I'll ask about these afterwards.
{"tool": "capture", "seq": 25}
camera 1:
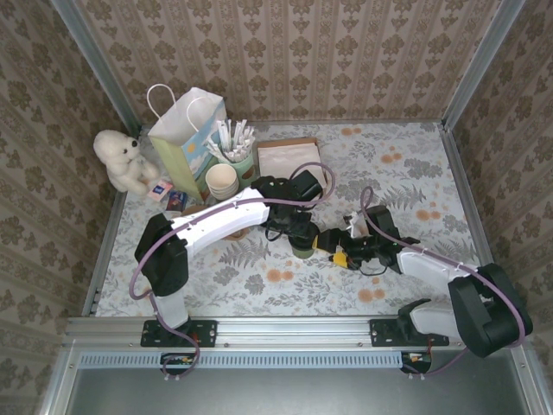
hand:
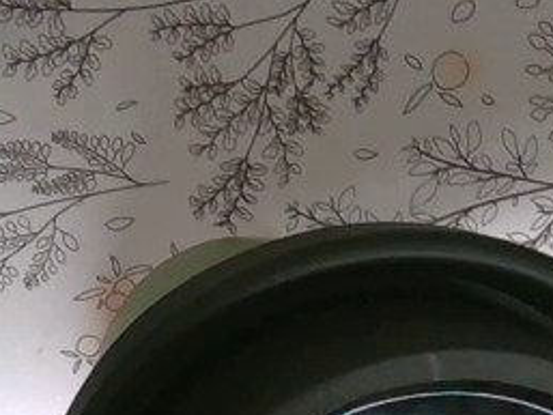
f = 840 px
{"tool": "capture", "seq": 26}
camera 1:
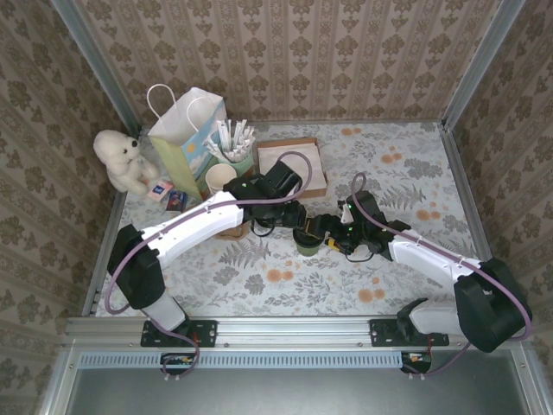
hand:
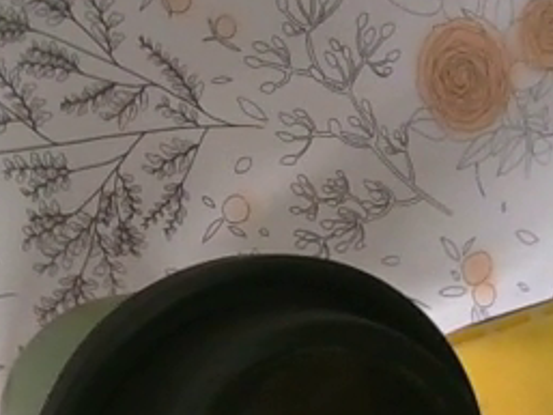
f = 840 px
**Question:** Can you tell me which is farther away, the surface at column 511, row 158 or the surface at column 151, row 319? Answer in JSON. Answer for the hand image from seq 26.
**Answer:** {"answer": "surface at column 511, row 158"}

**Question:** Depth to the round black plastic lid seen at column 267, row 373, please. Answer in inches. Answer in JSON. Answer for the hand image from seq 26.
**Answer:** {"answer_in": 5.1}

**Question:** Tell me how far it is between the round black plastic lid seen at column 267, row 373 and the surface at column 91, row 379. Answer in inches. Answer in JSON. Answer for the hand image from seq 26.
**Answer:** {"answer_in": 1.1}

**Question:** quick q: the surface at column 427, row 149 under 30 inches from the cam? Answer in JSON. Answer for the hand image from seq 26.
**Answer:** {"answer": true}

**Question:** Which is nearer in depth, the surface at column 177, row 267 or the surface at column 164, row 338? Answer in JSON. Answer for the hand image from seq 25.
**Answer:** {"answer": "surface at column 164, row 338"}

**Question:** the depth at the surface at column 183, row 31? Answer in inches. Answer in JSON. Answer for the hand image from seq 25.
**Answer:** {"answer_in": 7.8}

